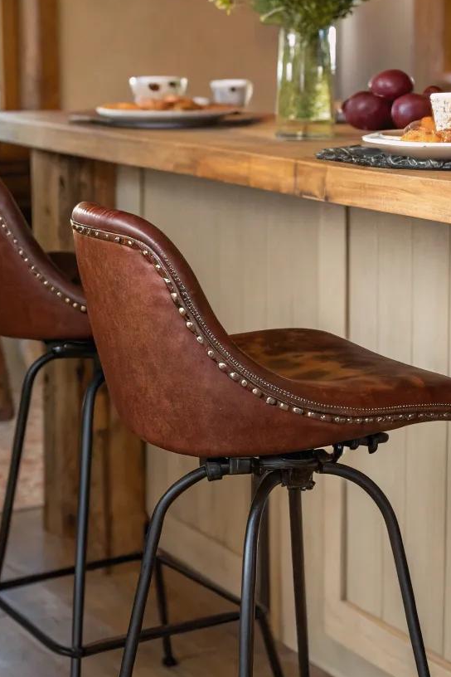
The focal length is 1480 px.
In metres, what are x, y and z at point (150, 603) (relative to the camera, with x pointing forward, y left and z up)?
(3.20, 0.16, -0.57)

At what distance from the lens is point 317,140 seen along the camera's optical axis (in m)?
2.64

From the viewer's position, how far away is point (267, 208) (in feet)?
9.47

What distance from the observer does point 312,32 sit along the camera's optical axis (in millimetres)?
2771

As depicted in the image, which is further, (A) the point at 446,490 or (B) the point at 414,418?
(A) the point at 446,490

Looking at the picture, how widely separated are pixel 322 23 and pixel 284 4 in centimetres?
9

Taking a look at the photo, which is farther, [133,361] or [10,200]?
[10,200]

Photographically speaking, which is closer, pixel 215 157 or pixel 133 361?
pixel 133 361

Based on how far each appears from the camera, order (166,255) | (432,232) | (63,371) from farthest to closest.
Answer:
(63,371), (432,232), (166,255)

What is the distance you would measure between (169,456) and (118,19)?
11.2 feet

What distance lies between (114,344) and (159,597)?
1.18 metres

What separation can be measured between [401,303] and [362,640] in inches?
24.4

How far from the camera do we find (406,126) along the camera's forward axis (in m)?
2.42

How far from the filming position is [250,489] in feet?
9.92

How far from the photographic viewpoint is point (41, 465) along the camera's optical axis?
4.30 meters

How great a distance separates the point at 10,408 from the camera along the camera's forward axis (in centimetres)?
483

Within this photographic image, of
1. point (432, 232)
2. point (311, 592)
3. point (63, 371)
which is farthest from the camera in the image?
point (63, 371)

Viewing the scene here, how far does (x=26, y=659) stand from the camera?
9.64 feet

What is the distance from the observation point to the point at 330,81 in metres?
2.85

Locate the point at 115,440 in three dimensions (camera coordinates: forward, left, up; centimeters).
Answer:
(343, 25, -23)

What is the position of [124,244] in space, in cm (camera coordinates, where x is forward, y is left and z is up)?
(178, 12, 11)

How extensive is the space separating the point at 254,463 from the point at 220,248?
1271 mm

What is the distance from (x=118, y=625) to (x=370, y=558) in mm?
656
